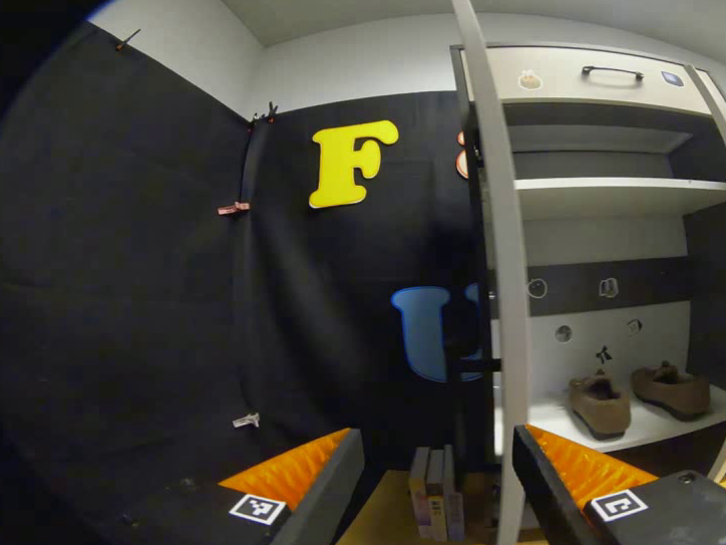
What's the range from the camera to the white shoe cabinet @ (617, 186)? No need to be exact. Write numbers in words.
thirty-five centimetres
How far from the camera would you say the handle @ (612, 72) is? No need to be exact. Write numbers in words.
thirty-one centimetres
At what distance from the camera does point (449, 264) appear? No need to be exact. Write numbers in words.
eighty-seven centimetres
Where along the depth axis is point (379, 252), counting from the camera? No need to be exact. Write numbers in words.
ninety-two centimetres
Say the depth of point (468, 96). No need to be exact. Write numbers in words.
forty-one centimetres
